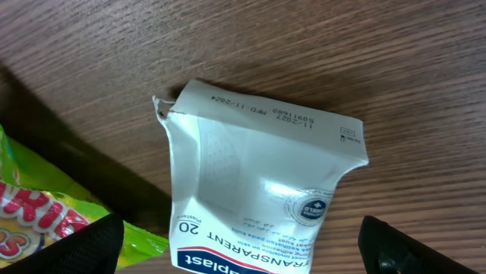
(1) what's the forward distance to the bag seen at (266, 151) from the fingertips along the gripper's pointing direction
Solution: The bag seen at (266, 151) is 1.1 cm ahead.
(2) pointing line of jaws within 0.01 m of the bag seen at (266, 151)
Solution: no
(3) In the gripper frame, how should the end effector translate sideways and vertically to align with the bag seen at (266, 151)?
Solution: Move the gripper 1.0 cm to the right and 2.7 cm up.
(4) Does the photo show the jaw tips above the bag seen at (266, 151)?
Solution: No.
